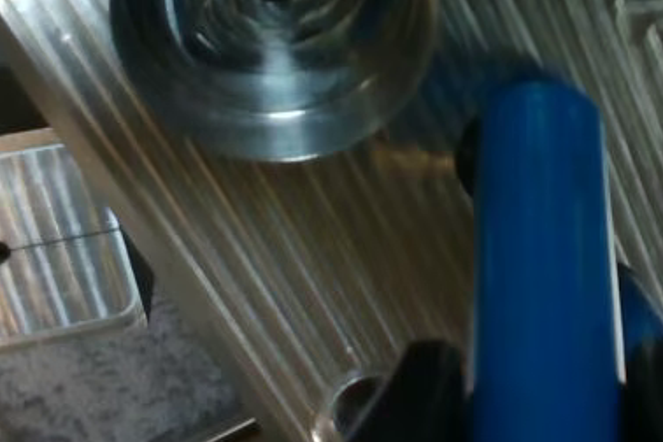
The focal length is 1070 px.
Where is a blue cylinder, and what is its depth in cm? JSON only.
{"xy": [546, 367], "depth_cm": 10.3}
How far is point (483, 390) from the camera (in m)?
0.104
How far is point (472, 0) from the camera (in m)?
0.143
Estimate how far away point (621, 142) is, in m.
0.156
